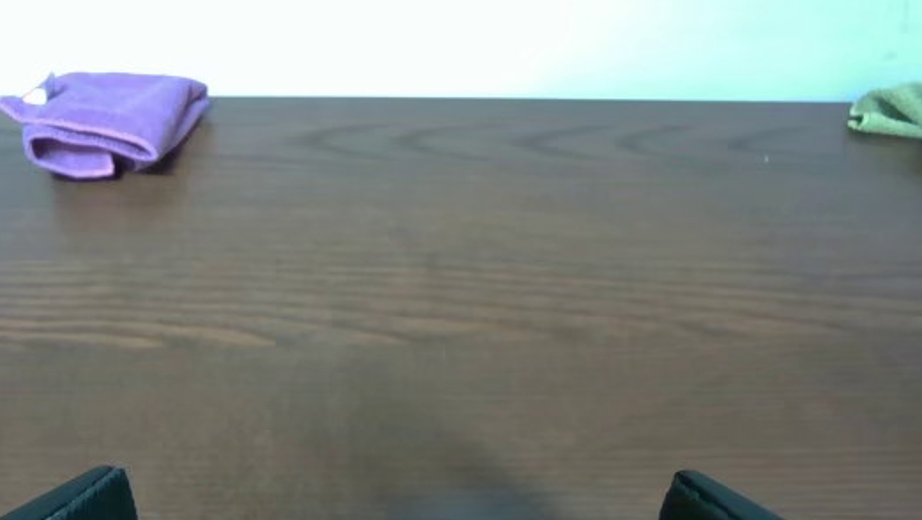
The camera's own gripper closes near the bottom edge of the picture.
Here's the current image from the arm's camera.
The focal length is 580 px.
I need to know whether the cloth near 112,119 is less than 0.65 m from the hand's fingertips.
yes
